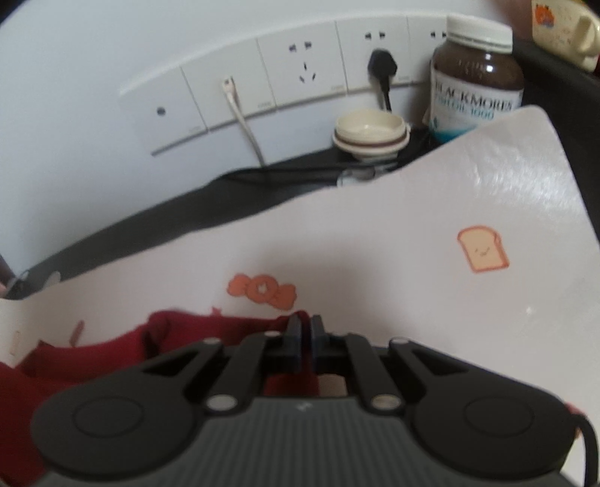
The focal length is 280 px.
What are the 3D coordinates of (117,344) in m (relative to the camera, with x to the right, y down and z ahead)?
(-0.150, 0.066, 0.188)

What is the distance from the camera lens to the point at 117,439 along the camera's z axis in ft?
0.130

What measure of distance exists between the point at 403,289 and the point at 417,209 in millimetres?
79

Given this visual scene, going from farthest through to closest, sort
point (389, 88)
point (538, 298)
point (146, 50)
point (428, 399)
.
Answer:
1. point (389, 88)
2. point (146, 50)
3. point (538, 298)
4. point (428, 399)

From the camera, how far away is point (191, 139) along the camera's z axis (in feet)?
0.929

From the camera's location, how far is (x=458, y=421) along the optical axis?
0.048 meters

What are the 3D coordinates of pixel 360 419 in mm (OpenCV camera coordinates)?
(13, 33, 53)

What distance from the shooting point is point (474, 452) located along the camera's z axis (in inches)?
1.48

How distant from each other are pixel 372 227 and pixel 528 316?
0.487 feet

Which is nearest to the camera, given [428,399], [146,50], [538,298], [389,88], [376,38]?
[428,399]

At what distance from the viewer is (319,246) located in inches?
9.01

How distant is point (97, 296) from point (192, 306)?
0.449 feet

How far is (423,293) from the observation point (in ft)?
0.623

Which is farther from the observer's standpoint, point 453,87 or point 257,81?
point 257,81

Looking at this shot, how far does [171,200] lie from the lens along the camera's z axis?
0.327 meters

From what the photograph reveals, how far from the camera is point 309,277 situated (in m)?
0.214

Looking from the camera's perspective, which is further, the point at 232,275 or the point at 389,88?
the point at 389,88

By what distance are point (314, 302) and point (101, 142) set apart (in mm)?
309

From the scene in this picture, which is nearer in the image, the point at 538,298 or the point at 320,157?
the point at 538,298

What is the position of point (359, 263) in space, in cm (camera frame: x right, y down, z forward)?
(4.4, 0.0, 21.4)

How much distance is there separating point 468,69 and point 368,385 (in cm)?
25.1

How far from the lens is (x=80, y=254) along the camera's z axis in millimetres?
309

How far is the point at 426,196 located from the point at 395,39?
0.188 meters
